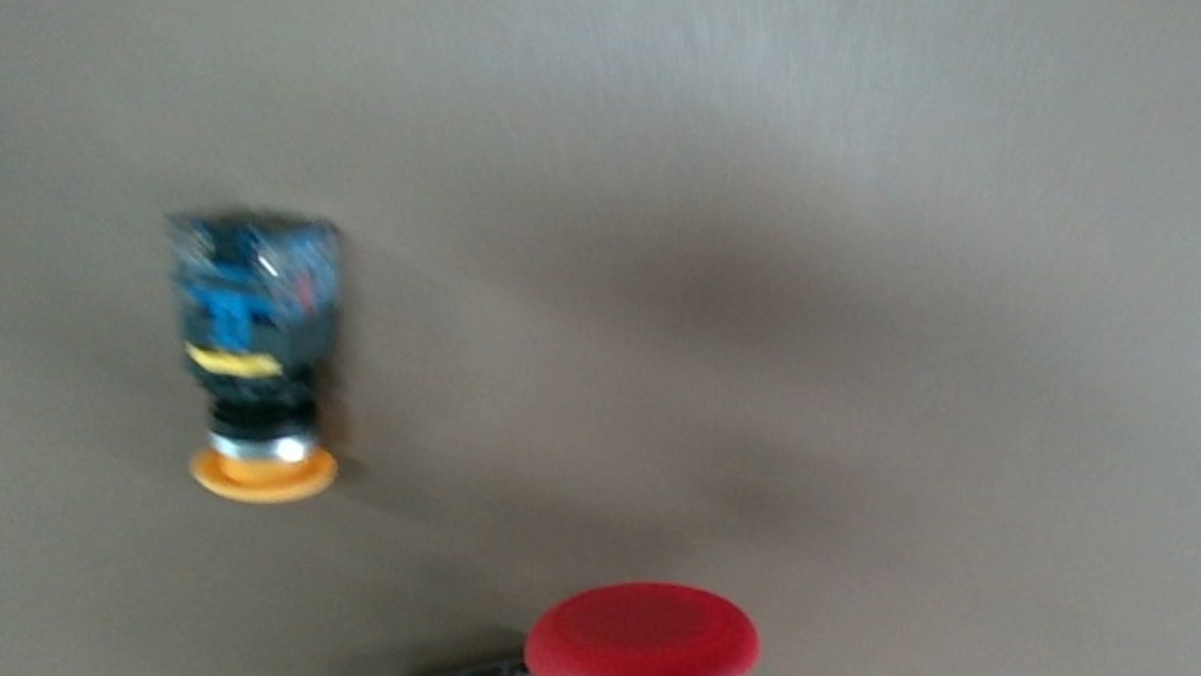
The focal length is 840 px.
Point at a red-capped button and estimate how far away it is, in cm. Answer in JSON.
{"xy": [642, 655], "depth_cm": 13.4}
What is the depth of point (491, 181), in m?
0.24
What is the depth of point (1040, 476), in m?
0.27
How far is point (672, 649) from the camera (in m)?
0.14
